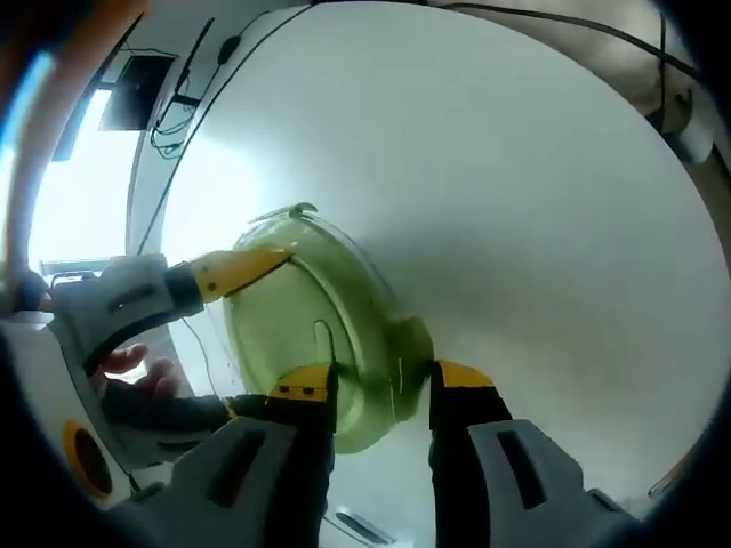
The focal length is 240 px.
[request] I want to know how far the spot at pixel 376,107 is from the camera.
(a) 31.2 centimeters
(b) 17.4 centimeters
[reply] b
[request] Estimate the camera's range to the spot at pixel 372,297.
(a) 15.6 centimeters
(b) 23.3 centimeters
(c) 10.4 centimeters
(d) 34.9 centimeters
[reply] c
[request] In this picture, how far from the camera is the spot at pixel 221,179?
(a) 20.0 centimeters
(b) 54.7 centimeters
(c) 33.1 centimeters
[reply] c
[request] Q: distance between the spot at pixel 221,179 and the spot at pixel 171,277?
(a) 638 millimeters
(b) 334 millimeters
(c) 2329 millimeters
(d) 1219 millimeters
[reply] b
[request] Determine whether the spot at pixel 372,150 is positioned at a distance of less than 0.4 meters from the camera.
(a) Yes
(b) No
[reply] a
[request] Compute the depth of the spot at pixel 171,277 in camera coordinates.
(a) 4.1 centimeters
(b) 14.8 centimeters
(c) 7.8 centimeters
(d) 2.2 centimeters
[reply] c
